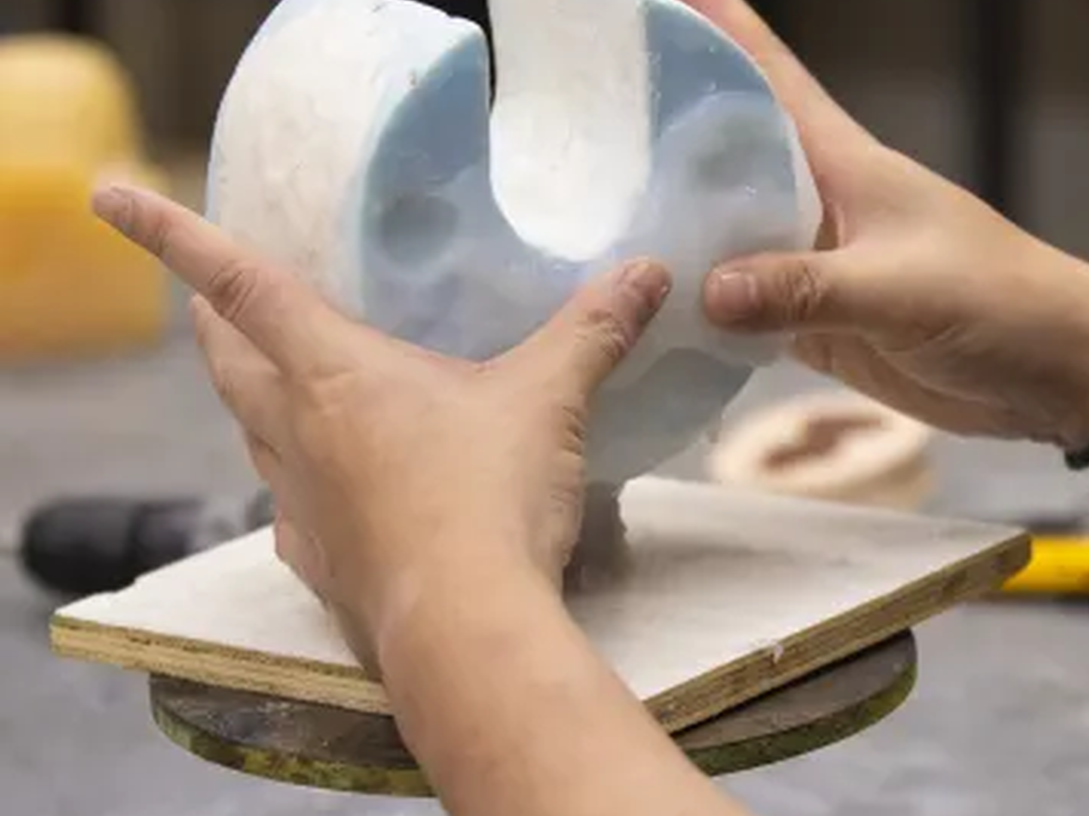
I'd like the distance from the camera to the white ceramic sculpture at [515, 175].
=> Seen from the camera, the white ceramic sculpture at [515, 175] lies at a depth of 4.8 feet.
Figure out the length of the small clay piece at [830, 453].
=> The real-world length of the small clay piece at [830, 453] comes to approximately 0.3 feet.
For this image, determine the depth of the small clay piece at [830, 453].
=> From where the picture was taken, the small clay piece at [830, 453] is about 6.3 feet away.
